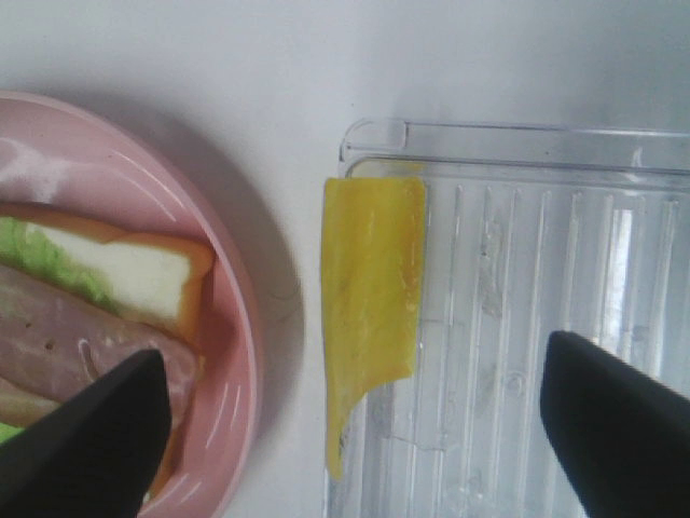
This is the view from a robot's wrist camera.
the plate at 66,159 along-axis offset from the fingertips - 12.5 centimetres
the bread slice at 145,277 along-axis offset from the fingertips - 9.1 centimetres
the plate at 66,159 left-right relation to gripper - left
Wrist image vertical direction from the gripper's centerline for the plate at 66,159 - up
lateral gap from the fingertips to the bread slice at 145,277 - left by 7.6 centimetres
